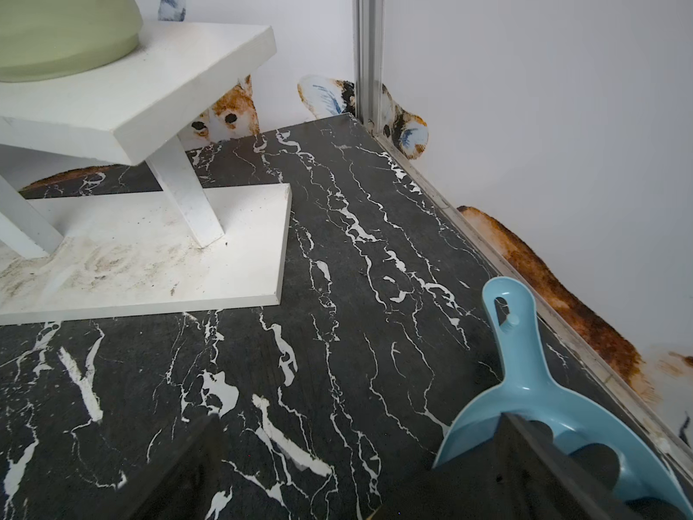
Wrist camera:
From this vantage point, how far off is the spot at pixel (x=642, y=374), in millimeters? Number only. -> 226
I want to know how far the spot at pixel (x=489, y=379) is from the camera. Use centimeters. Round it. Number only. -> 21
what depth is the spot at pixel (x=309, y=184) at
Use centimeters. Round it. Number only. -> 37
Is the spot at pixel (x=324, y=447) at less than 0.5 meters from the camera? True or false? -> true
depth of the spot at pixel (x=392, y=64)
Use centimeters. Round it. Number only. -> 45
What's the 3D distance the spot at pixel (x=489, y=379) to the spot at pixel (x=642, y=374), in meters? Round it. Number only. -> 0.14
